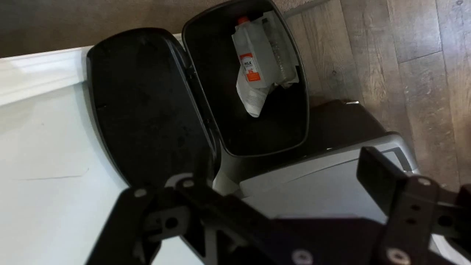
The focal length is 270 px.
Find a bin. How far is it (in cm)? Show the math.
Position in the image: (169, 109)
Edge pixels: (181, 34), (219, 163)
Size in pixels = √((219 − 181)² + (163 − 34)²) = 134 px
Real size ≈ 36.1 cm
Depth = focal length × real size / size in pixels = 270 × 36.1 / 134 = 72.7 cm
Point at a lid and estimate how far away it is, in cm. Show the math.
Position in the image: (157, 137)
Edge pixels: (120, 33), (173, 174)
Size in pixels = √((173 − 120)² + (174 − 33)²) = 151 px
Real size ≈ 32.5 cm
Depth = focal length × real size / size in pixels = 270 × 32.5 / 151 = 58.1 cm
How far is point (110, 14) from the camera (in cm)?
132.3
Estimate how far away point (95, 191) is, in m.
0.466
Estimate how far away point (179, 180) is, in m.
0.116
